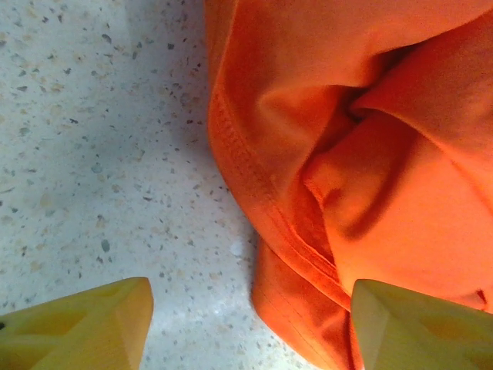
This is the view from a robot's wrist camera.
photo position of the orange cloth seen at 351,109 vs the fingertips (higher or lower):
higher
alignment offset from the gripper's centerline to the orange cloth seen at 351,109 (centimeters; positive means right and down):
+5, -4
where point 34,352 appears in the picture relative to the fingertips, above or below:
below
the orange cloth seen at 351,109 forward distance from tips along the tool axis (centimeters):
9
